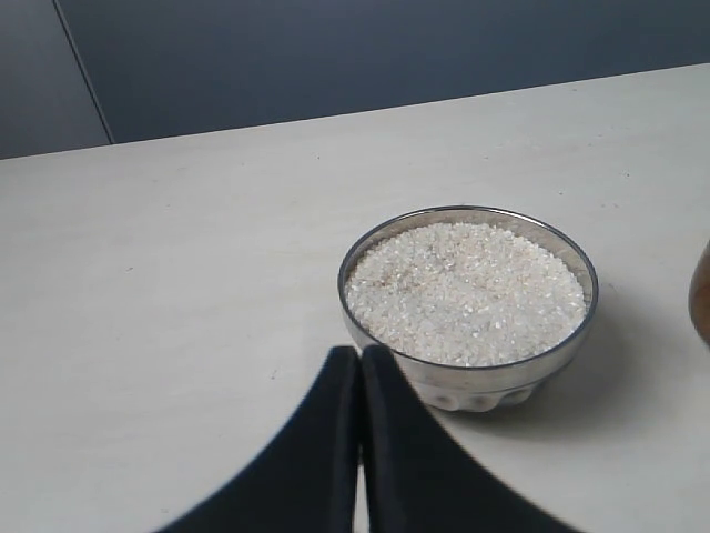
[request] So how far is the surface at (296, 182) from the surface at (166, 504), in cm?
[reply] Around 33.0 centimetres, point to point.
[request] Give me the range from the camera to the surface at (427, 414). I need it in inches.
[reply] 3.4 inches from the camera.
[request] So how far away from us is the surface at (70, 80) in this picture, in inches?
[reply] Looks like 38.8 inches.
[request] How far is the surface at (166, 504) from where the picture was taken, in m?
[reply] Close to 0.279 metres.
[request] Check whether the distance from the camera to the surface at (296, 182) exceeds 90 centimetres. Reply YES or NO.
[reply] NO
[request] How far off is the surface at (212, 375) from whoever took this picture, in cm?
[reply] About 34.7 centimetres from the camera.
